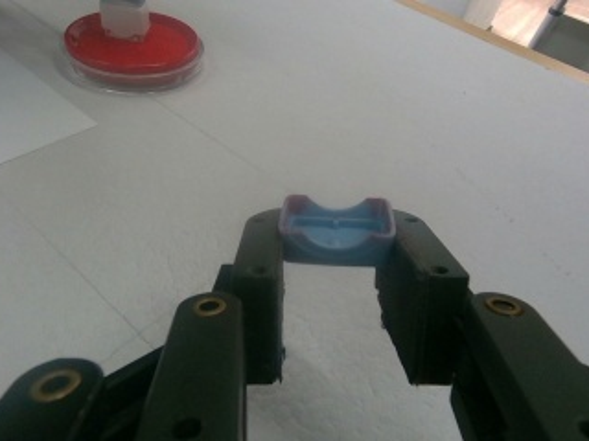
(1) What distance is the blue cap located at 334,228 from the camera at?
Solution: It's about 83 mm away.
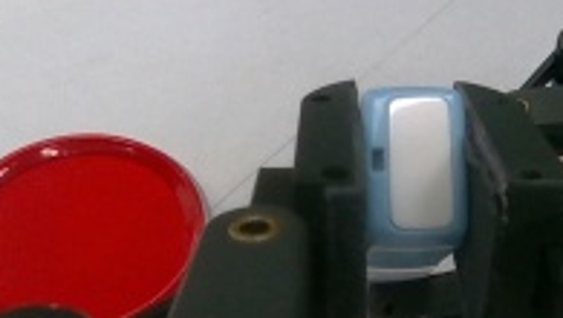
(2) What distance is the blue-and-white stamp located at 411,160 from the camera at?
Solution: It's about 99 mm away.
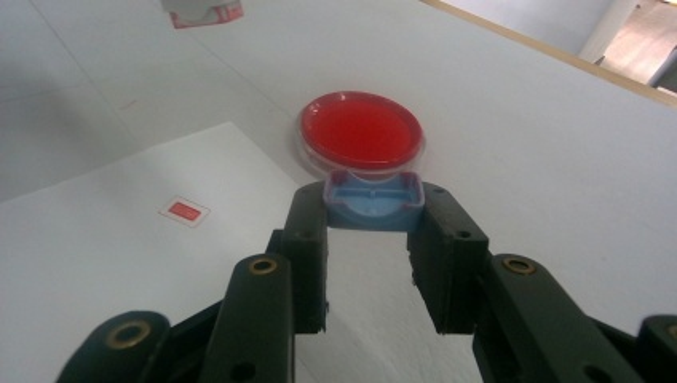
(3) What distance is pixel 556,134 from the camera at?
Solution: It's about 259 mm away.
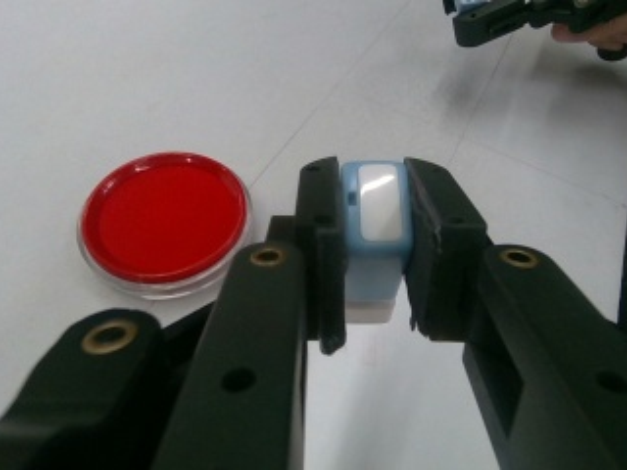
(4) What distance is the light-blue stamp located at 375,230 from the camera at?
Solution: It's about 98 mm away.
